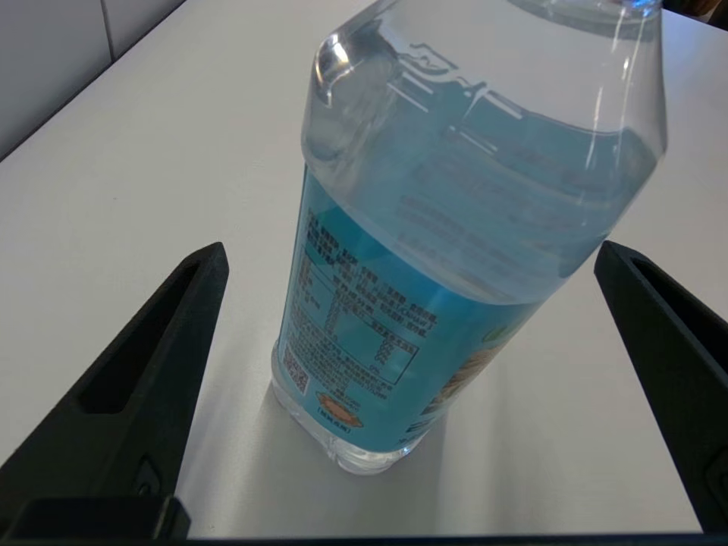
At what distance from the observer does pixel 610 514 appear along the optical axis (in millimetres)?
176

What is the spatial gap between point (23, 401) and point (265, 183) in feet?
0.446

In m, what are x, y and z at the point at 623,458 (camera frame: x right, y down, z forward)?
(0.105, 0.075, 0.191)

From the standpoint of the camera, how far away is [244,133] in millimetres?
266

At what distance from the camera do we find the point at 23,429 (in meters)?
0.158

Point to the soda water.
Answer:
[419, 303]

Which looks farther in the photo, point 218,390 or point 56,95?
point 56,95

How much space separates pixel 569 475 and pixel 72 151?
26.0 centimetres

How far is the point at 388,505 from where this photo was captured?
16.4 cm

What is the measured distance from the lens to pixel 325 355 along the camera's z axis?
12.0 centimetres

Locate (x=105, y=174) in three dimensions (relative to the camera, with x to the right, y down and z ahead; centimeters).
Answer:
(-11.9, -4.5, 23.0)

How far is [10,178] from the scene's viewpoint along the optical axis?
0.217m

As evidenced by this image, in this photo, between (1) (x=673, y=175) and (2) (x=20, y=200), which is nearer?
(2) (x=20, y=200)

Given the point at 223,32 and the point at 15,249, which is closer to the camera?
the point at 15,249

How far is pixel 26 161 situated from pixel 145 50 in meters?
0.110

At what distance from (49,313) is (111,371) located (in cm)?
12.6

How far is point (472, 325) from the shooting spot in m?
0.089

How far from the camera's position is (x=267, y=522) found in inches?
6.07
